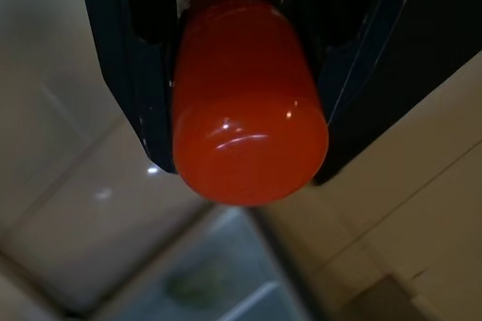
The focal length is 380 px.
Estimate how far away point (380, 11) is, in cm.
6.3
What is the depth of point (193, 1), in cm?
7.4
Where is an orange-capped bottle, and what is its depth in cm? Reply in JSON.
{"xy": [249, 107], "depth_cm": 5.8}
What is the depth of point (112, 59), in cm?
6.7
